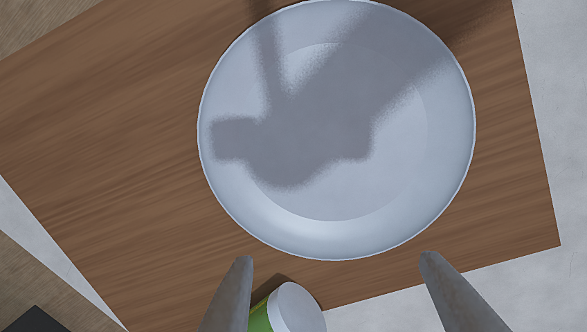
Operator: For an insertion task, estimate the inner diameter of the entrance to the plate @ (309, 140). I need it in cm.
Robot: 22 centimetres
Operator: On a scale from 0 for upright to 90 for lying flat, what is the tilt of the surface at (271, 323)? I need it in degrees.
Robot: 41 deg
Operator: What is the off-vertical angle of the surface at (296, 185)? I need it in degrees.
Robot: 90 deg
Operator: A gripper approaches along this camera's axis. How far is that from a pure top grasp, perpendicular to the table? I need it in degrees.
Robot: 23 deg
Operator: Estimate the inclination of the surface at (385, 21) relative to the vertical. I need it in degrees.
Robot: 58 deg
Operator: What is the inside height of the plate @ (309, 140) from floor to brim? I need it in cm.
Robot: 2 centimetres
